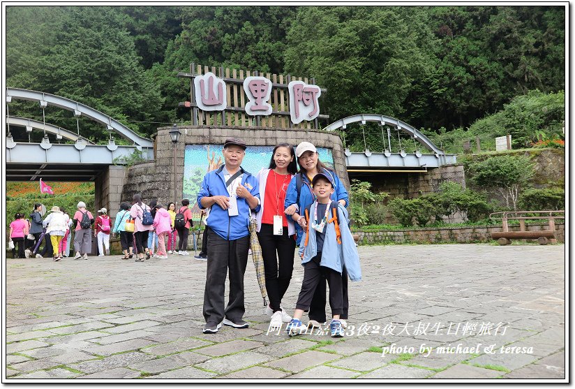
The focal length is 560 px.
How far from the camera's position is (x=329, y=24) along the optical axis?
39344 millimetres

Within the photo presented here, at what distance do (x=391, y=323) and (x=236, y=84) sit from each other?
65.1 feet

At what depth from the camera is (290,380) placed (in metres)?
3.14

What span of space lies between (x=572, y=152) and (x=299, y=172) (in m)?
2.27

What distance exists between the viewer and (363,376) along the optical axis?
10.7 feet

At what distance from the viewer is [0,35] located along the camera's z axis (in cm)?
409

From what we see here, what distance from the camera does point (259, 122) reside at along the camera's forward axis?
23641 millimetres

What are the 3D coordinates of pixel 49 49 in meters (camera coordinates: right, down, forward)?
(-17.34, -10.51, 40.38)

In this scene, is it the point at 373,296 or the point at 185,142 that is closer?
the point at 373,296

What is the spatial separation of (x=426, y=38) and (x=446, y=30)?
2.48 metres

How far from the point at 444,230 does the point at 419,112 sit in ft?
95.7

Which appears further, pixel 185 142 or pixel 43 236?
pixel 185 142

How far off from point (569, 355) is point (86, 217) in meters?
12.9

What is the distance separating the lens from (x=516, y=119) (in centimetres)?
3644

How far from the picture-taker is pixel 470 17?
4516 cm

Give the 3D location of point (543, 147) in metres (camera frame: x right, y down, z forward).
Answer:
(14.05, -2.57, 30.50)

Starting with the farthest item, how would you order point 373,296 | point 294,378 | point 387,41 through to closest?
point 387,41, point 373,296, point 294,378

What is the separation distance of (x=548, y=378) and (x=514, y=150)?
3051cm

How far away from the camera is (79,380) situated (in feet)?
10.8

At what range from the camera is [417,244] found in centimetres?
1967

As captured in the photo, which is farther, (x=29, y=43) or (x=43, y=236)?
(x=29, y=43)

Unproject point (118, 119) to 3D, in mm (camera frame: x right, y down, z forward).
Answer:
(-11986, -5338, 39312)

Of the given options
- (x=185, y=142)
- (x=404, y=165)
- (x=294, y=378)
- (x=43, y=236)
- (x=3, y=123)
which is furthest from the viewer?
(x=404, y=165)
